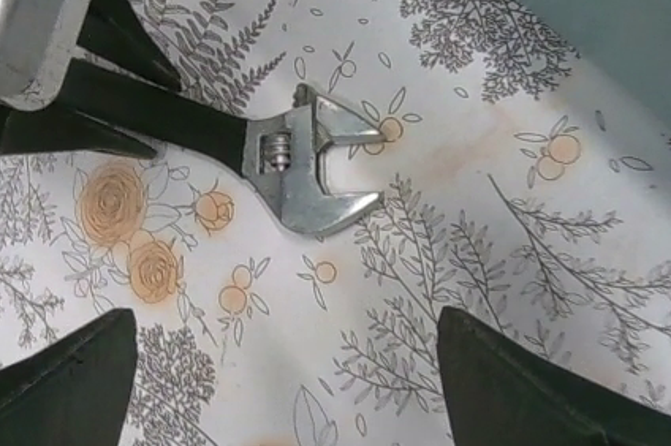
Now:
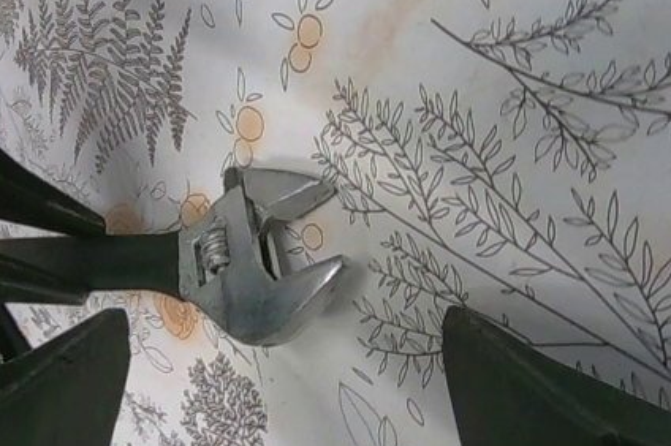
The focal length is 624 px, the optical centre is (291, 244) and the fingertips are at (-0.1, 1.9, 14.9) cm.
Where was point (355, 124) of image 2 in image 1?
[400, 211]
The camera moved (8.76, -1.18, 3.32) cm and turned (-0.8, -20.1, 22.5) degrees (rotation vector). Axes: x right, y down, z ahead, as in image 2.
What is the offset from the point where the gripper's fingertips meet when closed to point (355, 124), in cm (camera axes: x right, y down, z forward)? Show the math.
In image 1: (400, 211)
Lens distortion: small
Without the rotation = (400, 211) rotated by (0.8, 20.1, -22.5) degrees = (618, 107)
Disparity in x = 618 - 355 = 263 px
Pixels from centre = 618 - 291 = 327 px
Depth = (focal length × move right - pixels from centre × move ahead) / disparity = (624 × 8.76 - 327 × 3.32) / 263 = (5466.24 - 1085.64) / 263 = 4380.6 / 263 = 16.7 cm
Right of the camera = (x - centre x) × depth / focal length = (355 - 291) × 16.7 / 624 = 1.7 cm
Down from the camera = (y - centre y) × depth / focal length = (124 - 244) × 16.7 / 624 = -3.2 cm
Offset = (right, down, depth) - fingertips = (1.7, -3.2, 16.7) - (-0.1, 1.9, 14.9) = (1.8, -5.1, 1.8) cm
If I closed now, would that point be between the fingertips? no
